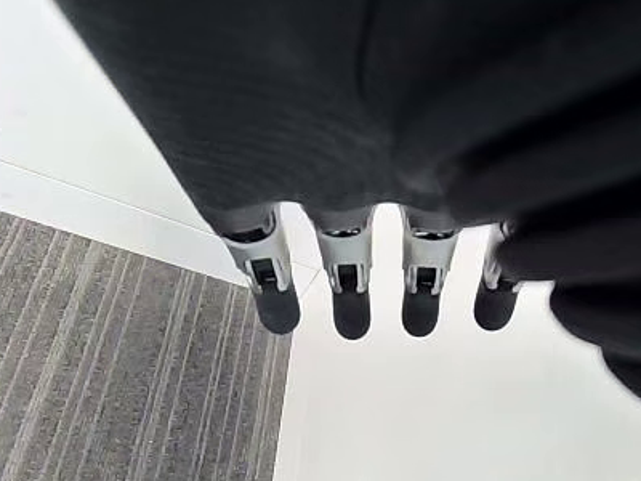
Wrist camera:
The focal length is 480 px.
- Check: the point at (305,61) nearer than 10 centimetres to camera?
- yes
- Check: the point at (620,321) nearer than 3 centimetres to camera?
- no
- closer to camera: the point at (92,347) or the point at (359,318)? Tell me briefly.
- It looks like the point at (359,318) is nearer.
